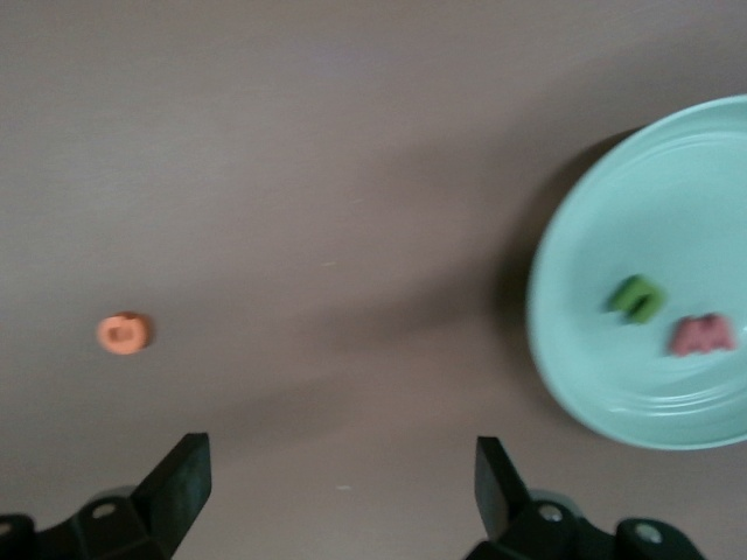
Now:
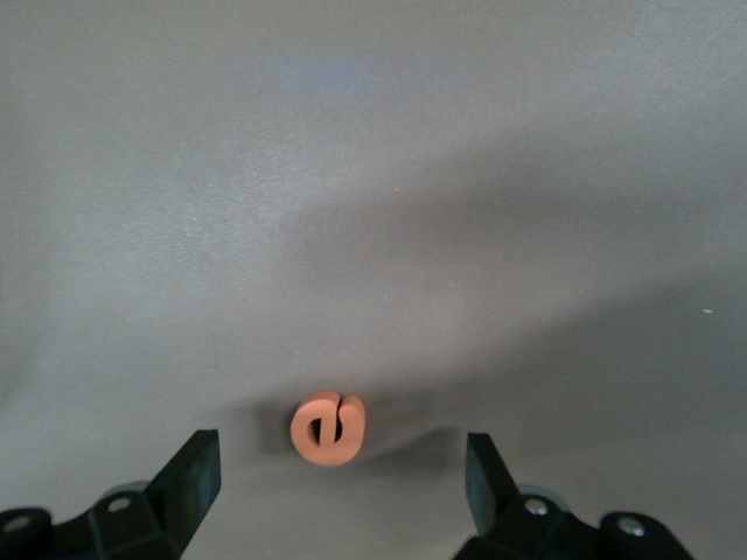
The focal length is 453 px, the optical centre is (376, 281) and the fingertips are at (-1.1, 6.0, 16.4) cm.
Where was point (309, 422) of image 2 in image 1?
[108, 329]
